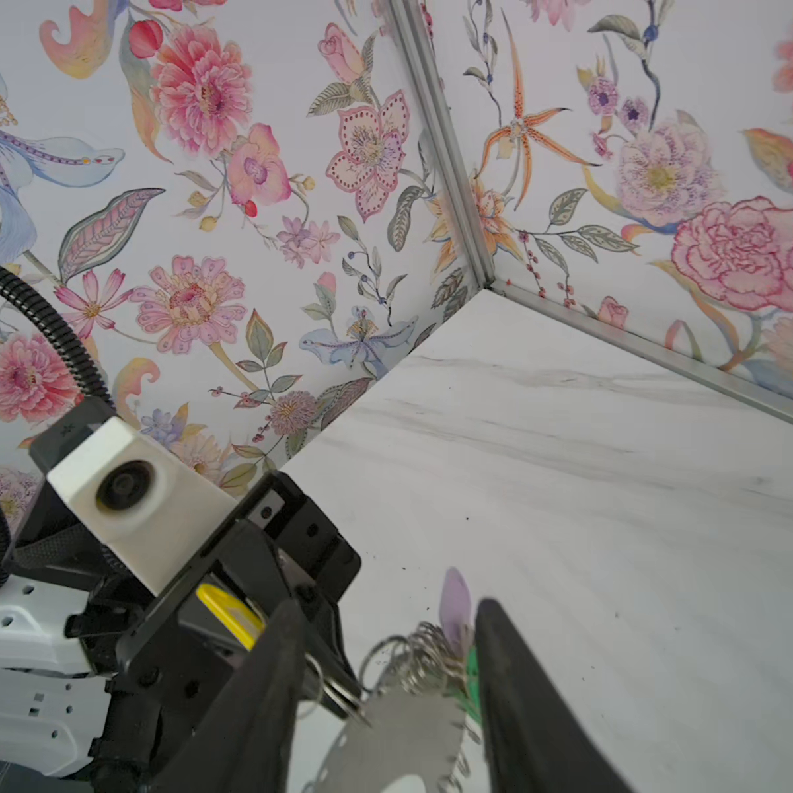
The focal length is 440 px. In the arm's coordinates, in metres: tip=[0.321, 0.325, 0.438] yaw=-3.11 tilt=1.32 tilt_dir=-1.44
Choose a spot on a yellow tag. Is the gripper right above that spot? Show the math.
Yellow tag: at (240, 620)
Spot straight below the gripper: below the picture
Offset right in the picture: about -0.082 m
Offset up in the picture: about 0.033 m
Picture right, in the arm's axes = (cos(yaw), sin(yaw)) = (cos(-3.11), sin(-3.11)) = (-1.000, -0.032)
Picture up, in the arm's axes = (-sin(yaw), cos(yaw)) = (0.032, -1.000)
Move = offset right * picture right + offset up * picture up = -0.082 * (-1.000, -0.032) + 0.033 * (0.032, -1.000) = (0.083, -0.030) m
Target = tip + move = (0.321, 0.325) + (0.083, -0.030) = (0.404, 0.295) m
Distance to move = sqrt(0.083^2 + (-0.030)^2) = 0.088 m
Lined up (within 0.02 m)? 0.088 >= 0.02, so no
